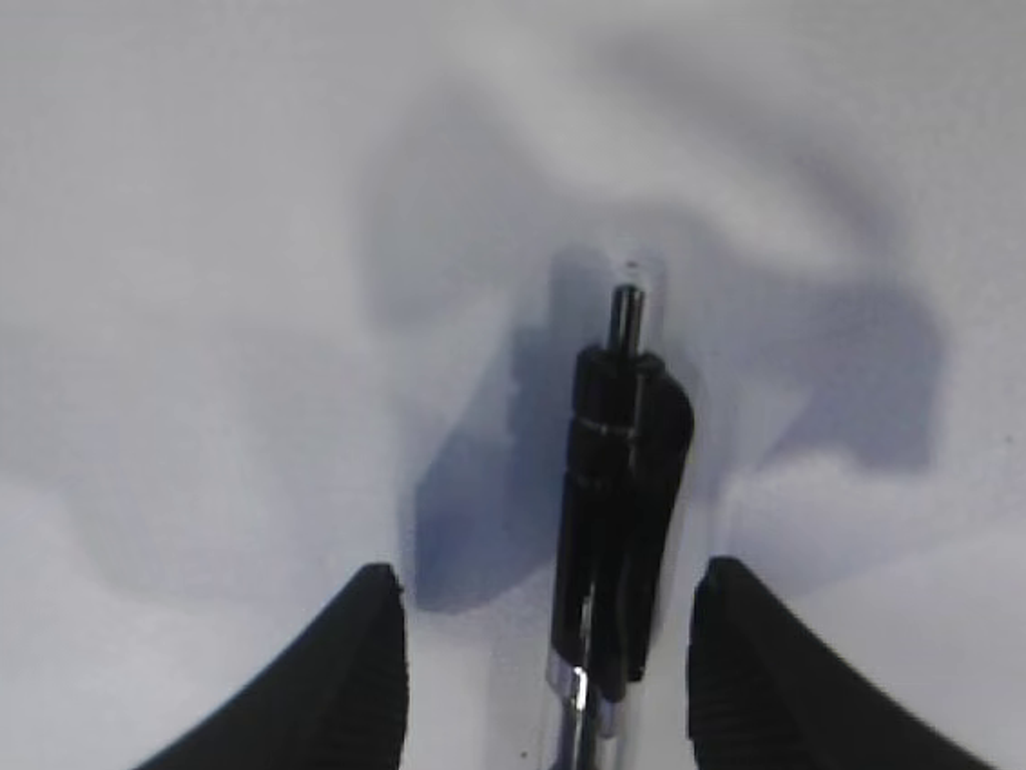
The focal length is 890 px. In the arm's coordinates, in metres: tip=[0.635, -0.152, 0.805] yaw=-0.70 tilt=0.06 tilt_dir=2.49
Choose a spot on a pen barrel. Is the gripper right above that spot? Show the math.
Pen barrel: at (606, 578)
Where the gripper would land: (542, 580)
Gap right in the picture ≈ 0.009 m
Gap up in the picture ≈ 0.002 m
Picture right, in the arm's axes = (cos(yaw), sin(yaw)) = (cos(-0.70), sin(-0.70)) = (0.765, -0.644)
Picture up, in the arm's axes = (-sin(yaw), cos(yaw)) = (0.644, 0.765)
Move = gap right × picture right + gap up × picture up = 0.009 × (0.765, -0.644) + 0.002 × (0.644, 0.765) = (0.008, -0.004) m
New position = tip + move = (0.635, -0.152) + (0.008, -0.004) = (0.643, -0.156) m
Length of the move = √(0.008² + (-0.004)²) = 0.009 m
Lined up (within 0.02 m)? 0.009 < 0.02, so yes
